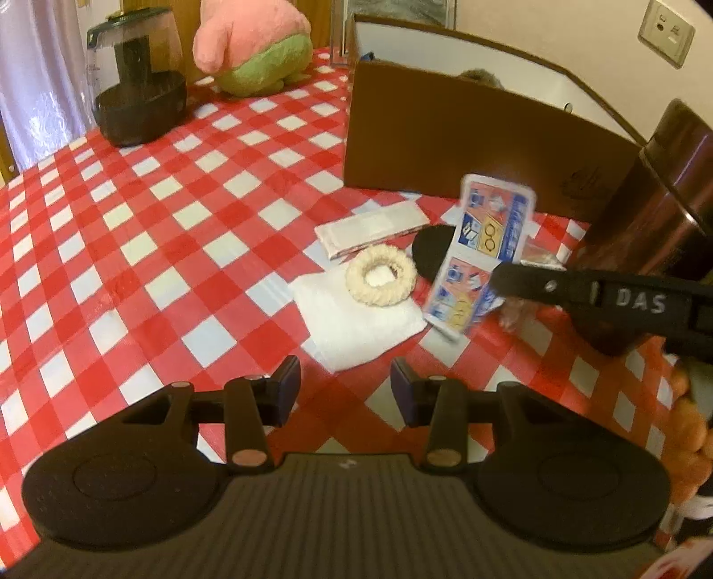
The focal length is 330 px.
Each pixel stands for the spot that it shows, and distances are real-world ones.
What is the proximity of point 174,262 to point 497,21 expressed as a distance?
609mm

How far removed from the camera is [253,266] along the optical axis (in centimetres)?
23.2

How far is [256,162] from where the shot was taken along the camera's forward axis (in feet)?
0.977

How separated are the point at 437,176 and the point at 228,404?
25.4 centimetres

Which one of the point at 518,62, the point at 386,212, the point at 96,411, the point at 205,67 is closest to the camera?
the point at 96,411

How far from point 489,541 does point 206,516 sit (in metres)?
0.047

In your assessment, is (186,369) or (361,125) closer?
(186,369)

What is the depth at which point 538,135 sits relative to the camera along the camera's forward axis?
225mm

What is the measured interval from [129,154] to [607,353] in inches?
20.29

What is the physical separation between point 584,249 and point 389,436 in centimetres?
20.7

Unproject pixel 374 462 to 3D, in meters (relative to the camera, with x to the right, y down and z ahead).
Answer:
(0.006, 0.036, 0.061)

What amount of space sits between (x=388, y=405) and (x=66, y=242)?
0.988 ft

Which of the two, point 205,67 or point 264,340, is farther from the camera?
point 205,67

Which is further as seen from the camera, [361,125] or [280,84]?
[280,84]

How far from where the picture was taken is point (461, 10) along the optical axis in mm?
423

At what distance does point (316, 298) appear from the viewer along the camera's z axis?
0.220m

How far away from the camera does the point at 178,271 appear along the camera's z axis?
22.1 centimetres

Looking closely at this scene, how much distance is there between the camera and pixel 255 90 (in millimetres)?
363

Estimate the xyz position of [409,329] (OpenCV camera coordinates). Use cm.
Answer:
(4.1, 3.0, 21.4)

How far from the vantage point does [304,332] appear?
0.681 feet

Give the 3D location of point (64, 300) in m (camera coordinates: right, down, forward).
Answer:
(-0.220, 0.013, 0.190)

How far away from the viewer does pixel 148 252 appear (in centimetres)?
22.7

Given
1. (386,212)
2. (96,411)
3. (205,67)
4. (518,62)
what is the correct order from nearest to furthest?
1. (96,411)
2. (386,212)
3. (205,67)
4. (518,62)
